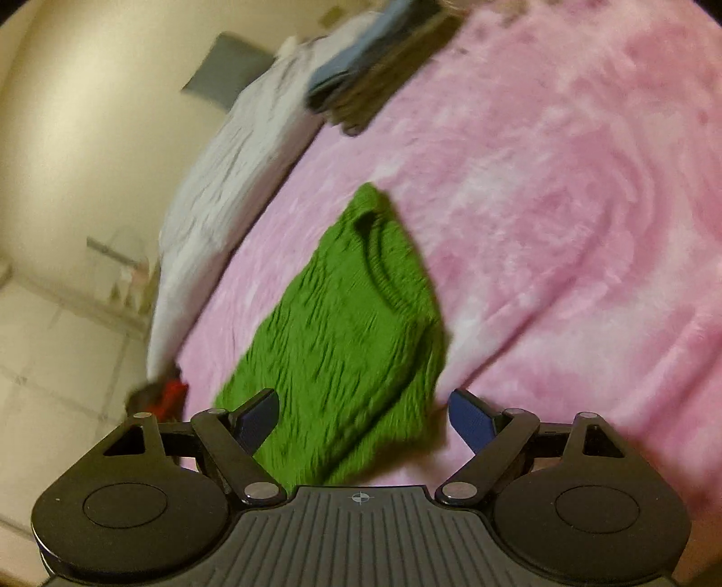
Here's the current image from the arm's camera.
Depth to the spot at pixel 532,333, please. [mm]
about 151 mm
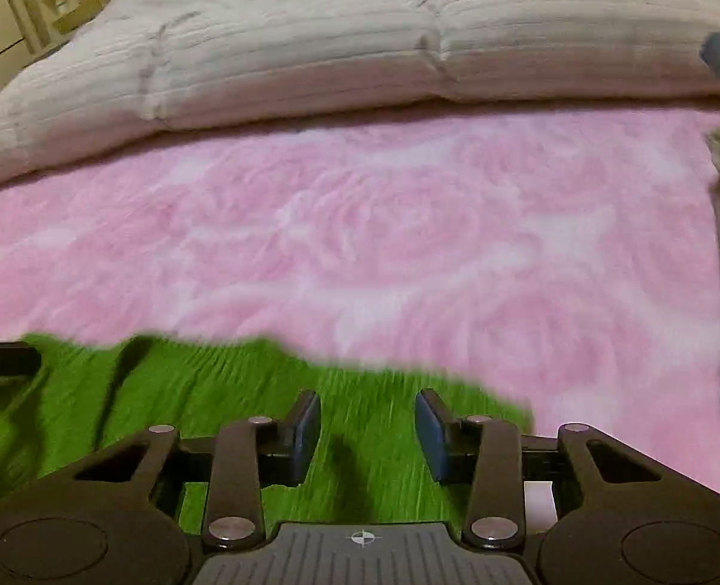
Depth to the spot at pixel 14,425, please. [mm]
about 198 mm
